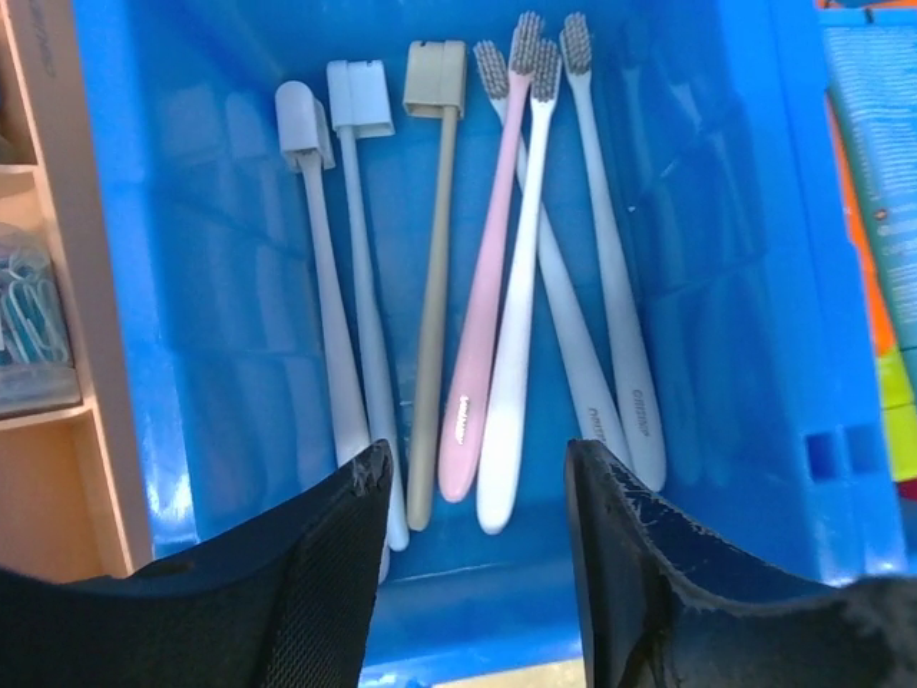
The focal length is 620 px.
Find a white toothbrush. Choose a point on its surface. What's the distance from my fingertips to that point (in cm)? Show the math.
Where the fingertips would meet: pixel (491, 454), depth ≈ 14.8 cm
White toothbrush: pixel (507, 393), depth ≈ 23.0 cm
Ahead = object depth - fingertip depth = 23.0 - 14.8 = 8.2 cm
Right of the fingertips ≈ 0.2 cm
Down from the fingertips ≈ -0.9 cm
Distance = √(ahead² + right² + down²) = √(8.2² + 0.2² + (-0.9)²) = 8.3 cm
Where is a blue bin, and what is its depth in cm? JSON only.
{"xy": [709, 75], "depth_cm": 15.0}
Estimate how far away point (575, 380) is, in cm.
23.4
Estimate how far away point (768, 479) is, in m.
0.153
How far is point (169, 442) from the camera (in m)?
0.129
